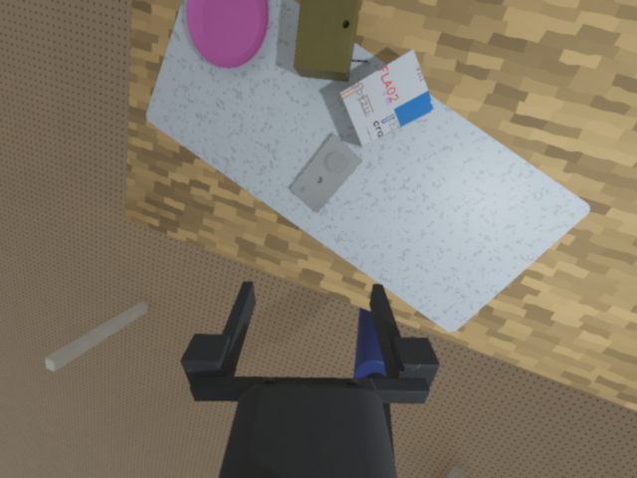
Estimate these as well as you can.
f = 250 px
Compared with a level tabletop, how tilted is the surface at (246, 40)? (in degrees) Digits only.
0
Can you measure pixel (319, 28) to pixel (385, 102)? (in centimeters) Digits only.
12.6
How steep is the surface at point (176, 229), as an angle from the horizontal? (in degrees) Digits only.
0
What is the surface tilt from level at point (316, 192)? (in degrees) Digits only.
0
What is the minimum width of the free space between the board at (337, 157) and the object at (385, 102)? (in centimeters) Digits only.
1.4
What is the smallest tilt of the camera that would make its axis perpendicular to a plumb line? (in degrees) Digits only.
70
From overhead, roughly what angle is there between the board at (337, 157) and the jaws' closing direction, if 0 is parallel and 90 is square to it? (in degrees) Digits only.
51
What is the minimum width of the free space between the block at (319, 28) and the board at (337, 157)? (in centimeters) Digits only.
7.3
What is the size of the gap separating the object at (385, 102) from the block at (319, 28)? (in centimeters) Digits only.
1.8
